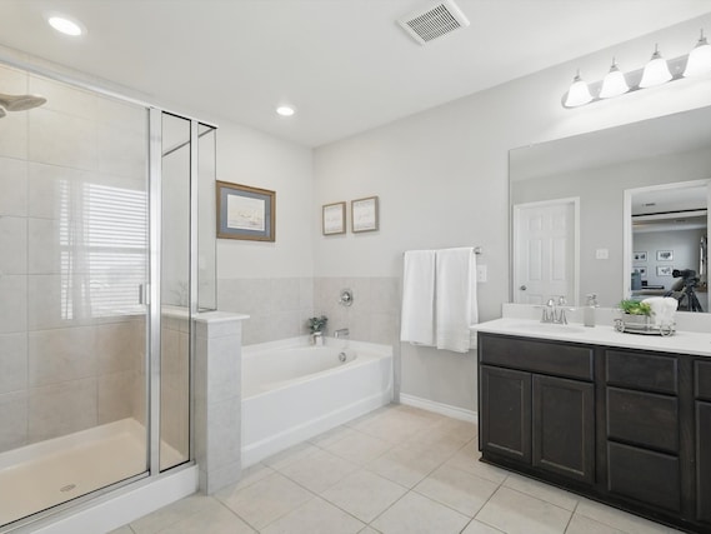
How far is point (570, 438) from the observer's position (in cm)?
182

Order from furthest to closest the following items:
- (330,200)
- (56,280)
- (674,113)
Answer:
(330,200) > (56,280) > (674,113)

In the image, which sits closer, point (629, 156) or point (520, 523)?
point (520, 523)

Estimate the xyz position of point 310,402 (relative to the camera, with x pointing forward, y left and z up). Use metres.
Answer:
(2.58, 0.31, -0.95)

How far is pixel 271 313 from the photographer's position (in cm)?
346

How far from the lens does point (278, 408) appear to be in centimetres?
238

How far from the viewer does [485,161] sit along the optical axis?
2.68m

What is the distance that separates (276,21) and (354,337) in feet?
8.29

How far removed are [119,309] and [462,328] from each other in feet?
7.61

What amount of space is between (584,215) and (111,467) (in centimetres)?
309

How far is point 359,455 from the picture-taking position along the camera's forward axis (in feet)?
7.57

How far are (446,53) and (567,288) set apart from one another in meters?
1.66

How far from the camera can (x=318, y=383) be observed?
2.63m

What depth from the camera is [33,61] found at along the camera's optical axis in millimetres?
2335

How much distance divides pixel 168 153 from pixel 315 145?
2.03 metres

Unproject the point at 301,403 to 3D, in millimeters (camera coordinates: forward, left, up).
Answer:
(2529, 365, -936)

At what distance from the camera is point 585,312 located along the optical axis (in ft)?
7.23

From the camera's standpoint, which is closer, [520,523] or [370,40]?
[520,523]

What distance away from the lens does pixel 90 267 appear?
234 cm

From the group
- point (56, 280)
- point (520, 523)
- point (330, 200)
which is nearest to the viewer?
point (520, 523)

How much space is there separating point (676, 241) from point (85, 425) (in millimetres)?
3702

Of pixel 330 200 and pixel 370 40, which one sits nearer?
pixel 370 40

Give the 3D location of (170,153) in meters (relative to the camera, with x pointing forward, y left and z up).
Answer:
(2.01, 0.99, 0.61)
